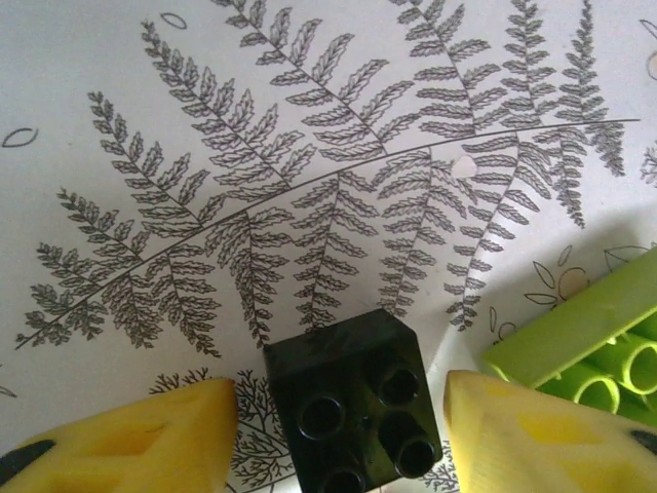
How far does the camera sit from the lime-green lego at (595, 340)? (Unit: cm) Maybe 9.0 centimetres.
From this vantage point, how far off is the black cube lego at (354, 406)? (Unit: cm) 8.1 centimetres, roughly.
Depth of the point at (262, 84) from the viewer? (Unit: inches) Maybe 3.5 inches.
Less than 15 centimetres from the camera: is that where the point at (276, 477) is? Yes
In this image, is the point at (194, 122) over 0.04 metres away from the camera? Yes
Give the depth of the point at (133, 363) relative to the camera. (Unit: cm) Looks like 8.8 centimetres.
